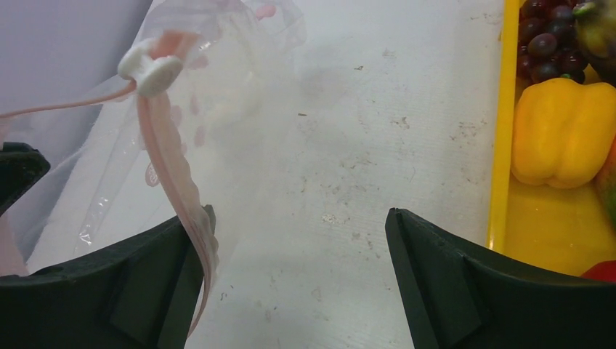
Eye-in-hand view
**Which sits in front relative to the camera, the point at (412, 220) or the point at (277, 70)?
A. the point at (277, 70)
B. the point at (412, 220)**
B.

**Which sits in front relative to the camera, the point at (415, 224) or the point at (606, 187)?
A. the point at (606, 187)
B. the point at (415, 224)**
B.

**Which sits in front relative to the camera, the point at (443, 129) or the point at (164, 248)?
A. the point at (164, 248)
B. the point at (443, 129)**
A.

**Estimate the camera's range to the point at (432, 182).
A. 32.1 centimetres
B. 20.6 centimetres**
A.

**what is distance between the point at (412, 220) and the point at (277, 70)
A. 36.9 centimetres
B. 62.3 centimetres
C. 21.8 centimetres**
A.

